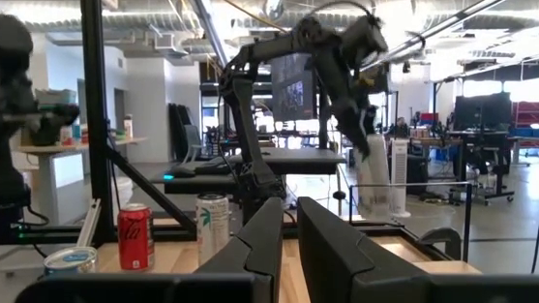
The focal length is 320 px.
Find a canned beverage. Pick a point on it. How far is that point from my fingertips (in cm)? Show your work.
Where the fingertips would meet: pixel (292, 208), depth: about 10.9 cm
Canned beverage: pixel (134, 220), depth: about 57.5 cm
Forward = object depth - fingertip depth = 57.5 - 10.9 = 46.6 cm
Right of the fingertips: about -24.5 cm
Down from the fingertips: about 10.2 cm
Distance = sqrt(forward^2 + right^2 + down^2) = sqrt(46.6^2 + (-24.5)^2 + 10.2^2) = 53.6 cm
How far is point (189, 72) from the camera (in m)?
5.24
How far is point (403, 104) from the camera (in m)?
5.21
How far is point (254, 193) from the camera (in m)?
0.75
